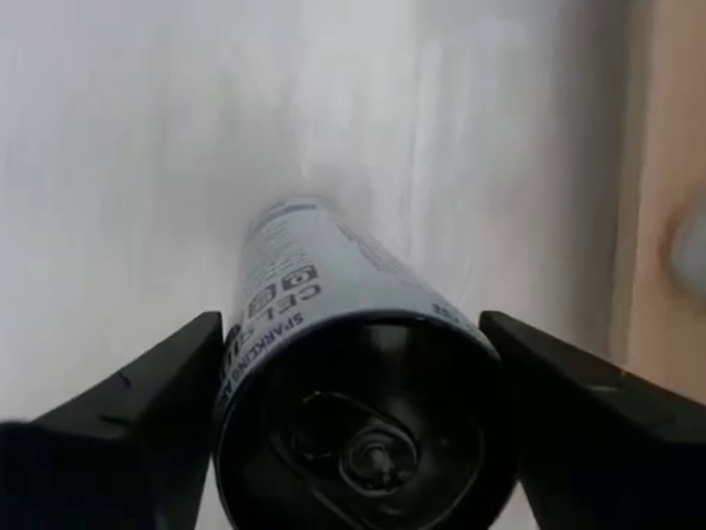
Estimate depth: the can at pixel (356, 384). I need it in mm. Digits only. 81
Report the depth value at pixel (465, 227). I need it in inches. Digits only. 9.6
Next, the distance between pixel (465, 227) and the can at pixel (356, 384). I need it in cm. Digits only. 17.6
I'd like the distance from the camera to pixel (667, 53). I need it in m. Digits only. 0.194
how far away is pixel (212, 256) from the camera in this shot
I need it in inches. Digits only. 8.8
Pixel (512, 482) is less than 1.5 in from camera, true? no
